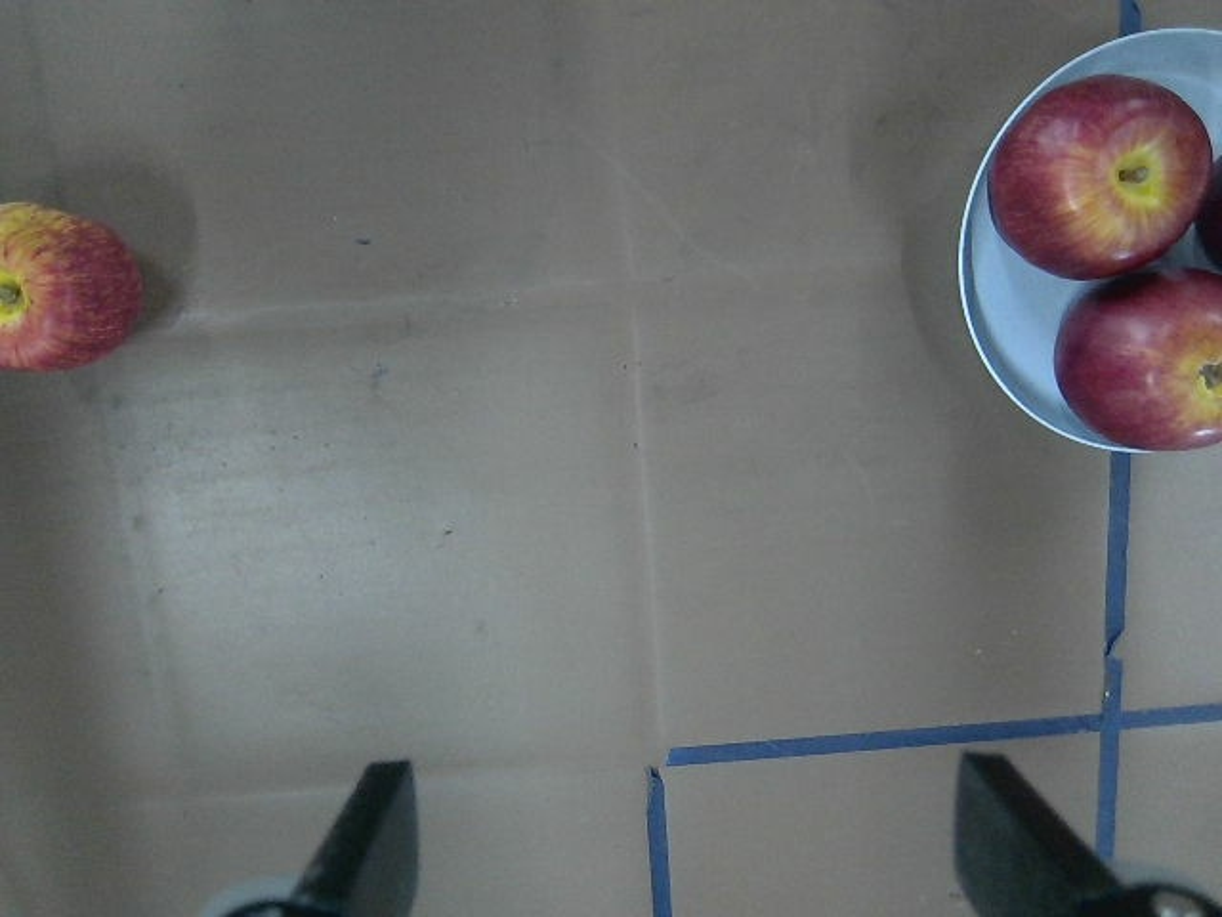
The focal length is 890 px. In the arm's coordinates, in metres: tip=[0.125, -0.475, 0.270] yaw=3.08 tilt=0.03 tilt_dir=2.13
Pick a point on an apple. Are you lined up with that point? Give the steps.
Apple: pixel (1100, 170)
Where the gripper would land: (635, 510)
Offset right in the picture: about 0.175 m
Offset up in the picture: about 0.141 m
Picture right, in the arm's axes = (cos(yaw), sin(yaw)) = (cos(3.08), sin(3.08)) = (-0.998, 0.062)
Picture up, in the arm's axes = (-sin(yaw), cos(yaw)) = (-0.062, -0.998)
Move = offset right * picture right + offset up * picture up = 0.175 * (-0.998, 0.062) + 0.141 * (-0.062, -0.998) = (-0.183, -0.130) m
Target = tip + move = (0.125, -0.475) + (-0.183, -0.130) = (-0.058, -0.605) m
Length of the move = sqrt((-0.183)^2 + (-0.130)^2) = 0.224 m
Lined up (within 0.02 m)? 0.224 >= 0.02, so no
